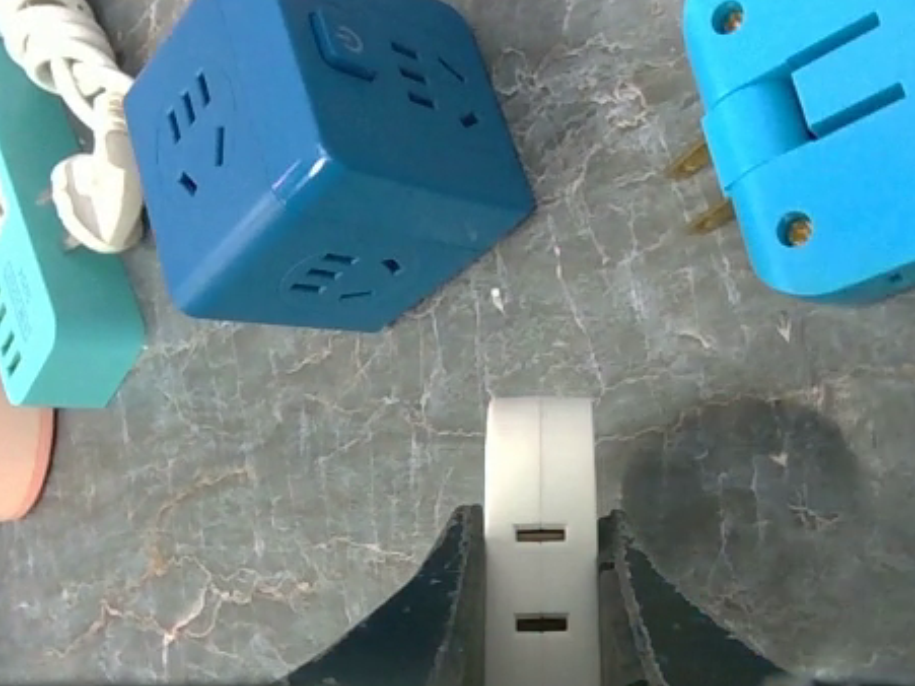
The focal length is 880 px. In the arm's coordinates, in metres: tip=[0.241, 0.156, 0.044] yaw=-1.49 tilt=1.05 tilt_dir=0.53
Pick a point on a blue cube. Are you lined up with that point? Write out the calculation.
Blue cube: at (321, 130)
Spot straight below the gripper: (665, 509)
Gap right in the image ≈ -0.035 m
Gap up in the image ≈ 0.069 m
Image right, in the arm's axes = (cos(yaw), sin(yaw)) = (cos(-1.49), sin(-1.49)) = (0.081, -0.997)
Image up, in the arm's axes = (-sin(yaw), cos(yaw)) = (0.997, 0.081)
Move = gap right · image right + gap up · image up = -0.035 · (0.081, -0.997) + 0.069 · (0.997, 0.081) = (0.066, 0.040) m
Target = tip + move = (0.241, 0.156) + (0.066, 0.040) = (0.307, 0.196) m
Distance to move = √(0.066² + 0.040²) = 0.077 m
Lined up (within 0.02 m)? 0.077 ≥ 0.02, so no
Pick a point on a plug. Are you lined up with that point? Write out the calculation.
Plug: at (540, 455)
Spot straight below the gripper: (665, 509)
Gap right in the image ≈ 0.012 m, ignoring height (the point only appears left of the landing spot because of the viewpoint)
Gap up in the image ≈ 0.012 m
Image right, in the arm's axes = (cos(yaw), sin(yaw)) = (cos(-1.49), sin(-1.49)) = (0.081, -0.997)
Image up, in the arm's axes = (-sin(yaw), cos(yaw)) = (0.997, 0.081)
Move = gap right · image right + gap up · image up = 0.012 · (0.081, -0.997) + 0.012 · (0.997, 0.081) = (0.013, -0.011) m
Target = tip + move = (0.241, 0.156) + (0.013, -0.011) = (0.254, 0.145) m
Distance to move = √(0.013² + (-0.011)²) = 0.017 m
Lined up (within 0.02 m)? 0.017 < 0.02, so yes
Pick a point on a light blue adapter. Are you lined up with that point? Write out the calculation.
Light blue adapter: at (899, 110)
Spot straight below the gripper: (665, 509)
Gap right in the image ≈ 0.053 m
Gap up in the image ≈ 0.064 m
Image right, in the arm's axes = (cos(yaw), sin(yaw)) = (cos(-1.49), sin(-1.49)) = (0.081, -0.997)
Image up, in the arm's axes = (-sin(yaw), cos(yaw)) = (0.997, 0.081)
Move = gap right · image right + gap up · image up = 0.053 · (0.081, -0.997) + 0.064 · (0.997, 0.081) = (0.068, -0.048) m
Target = tip + move = (0.241, 0.156) + (0.068, -0.048) = (0.309, 0.108) m
Distance to move = √(0.068² + (-0.048)²) = 0.083 m
Lined up (within 0.02 m)? 0.083 ≥ 0.02, so no
